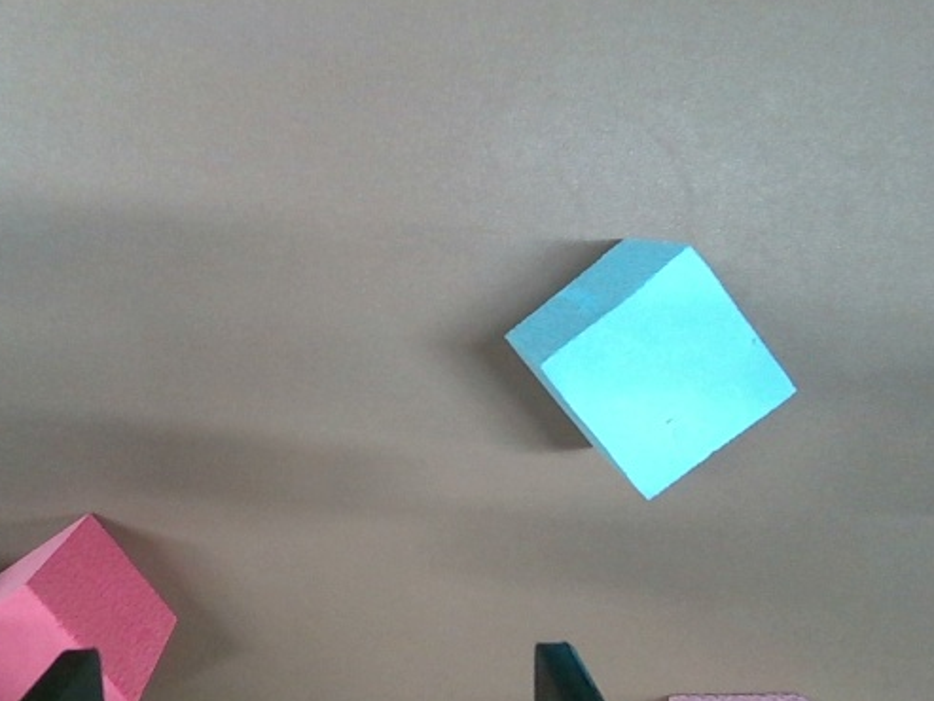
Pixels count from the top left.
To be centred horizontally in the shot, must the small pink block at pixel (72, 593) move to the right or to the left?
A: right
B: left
A: right

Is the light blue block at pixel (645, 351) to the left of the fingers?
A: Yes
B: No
B: No

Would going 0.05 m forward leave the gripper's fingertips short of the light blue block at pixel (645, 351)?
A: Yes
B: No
A: Yes

